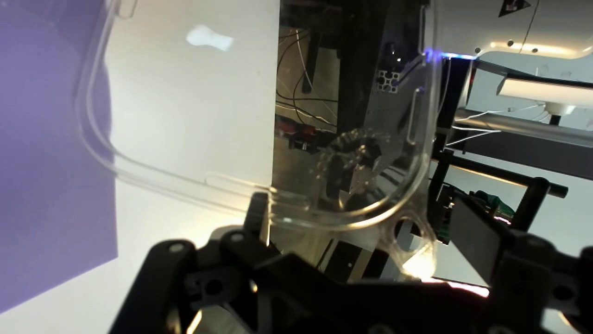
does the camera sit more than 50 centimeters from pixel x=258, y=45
no
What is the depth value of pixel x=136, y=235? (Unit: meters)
About 0.250 meters.
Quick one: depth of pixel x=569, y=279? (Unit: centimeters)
Around 11.2 centimeters.
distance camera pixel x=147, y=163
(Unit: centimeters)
Around 24.1 centimeters.
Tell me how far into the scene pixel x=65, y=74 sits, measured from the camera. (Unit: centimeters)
Close to 17.8 centimeters.
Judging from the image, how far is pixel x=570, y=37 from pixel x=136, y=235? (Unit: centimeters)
60.0 centimeters or so.
